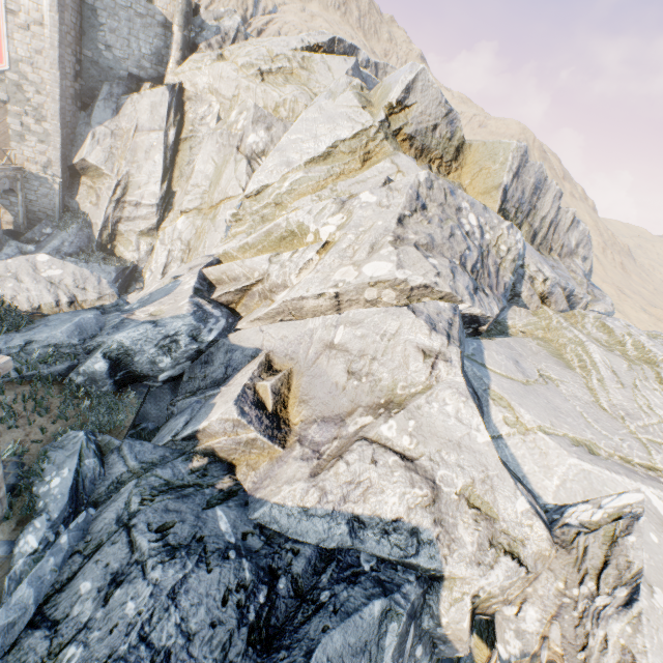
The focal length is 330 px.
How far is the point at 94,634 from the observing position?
3727mm

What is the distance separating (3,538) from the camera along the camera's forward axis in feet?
17.4

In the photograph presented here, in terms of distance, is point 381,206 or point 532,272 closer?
point 381,206

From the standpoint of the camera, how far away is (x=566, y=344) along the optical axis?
38.4 feet

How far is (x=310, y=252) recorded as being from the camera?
9641 mm

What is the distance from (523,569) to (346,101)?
19827mm

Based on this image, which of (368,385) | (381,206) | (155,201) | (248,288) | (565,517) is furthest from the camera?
(155,201)

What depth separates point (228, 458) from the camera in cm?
648

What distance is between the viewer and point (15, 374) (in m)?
7.98

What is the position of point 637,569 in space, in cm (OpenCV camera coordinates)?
(330, 256, 357)

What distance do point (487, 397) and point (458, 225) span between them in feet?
19.7

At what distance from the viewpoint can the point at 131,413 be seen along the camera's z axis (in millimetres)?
8172

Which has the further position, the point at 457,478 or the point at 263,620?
the point at 457,478

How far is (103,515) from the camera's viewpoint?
538cm

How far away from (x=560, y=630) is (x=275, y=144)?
70.8 ft

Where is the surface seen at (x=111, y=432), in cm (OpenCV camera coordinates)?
(-502, 230, 756)

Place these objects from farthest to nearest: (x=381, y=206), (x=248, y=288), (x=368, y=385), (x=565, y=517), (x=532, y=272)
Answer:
(x=532, y=272)
(x=248, y=288)
(x=381, y=206)
(x=368, y=385)
(x=565, y=517)

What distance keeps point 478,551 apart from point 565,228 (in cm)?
2357

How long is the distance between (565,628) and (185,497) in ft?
17.6

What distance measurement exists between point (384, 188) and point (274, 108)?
632 inches

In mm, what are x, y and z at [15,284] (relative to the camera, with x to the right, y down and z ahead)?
(-10233, -1524, 10719)

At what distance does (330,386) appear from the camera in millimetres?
6977

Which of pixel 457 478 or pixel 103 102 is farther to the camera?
pixel 103 102
